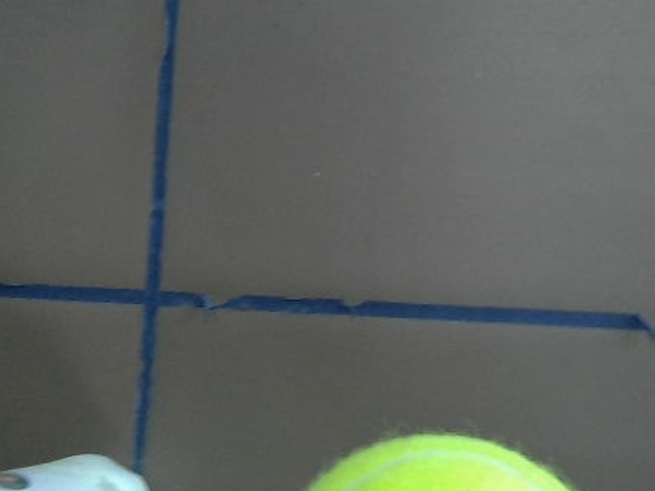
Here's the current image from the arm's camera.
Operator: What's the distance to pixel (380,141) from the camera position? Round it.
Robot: 18in
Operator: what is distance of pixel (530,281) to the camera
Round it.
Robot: 17in
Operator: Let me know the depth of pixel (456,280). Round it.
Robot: 17in
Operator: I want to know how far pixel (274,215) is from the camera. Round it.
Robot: 18in
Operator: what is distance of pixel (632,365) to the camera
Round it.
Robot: 16in
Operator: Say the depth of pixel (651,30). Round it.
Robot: 17in
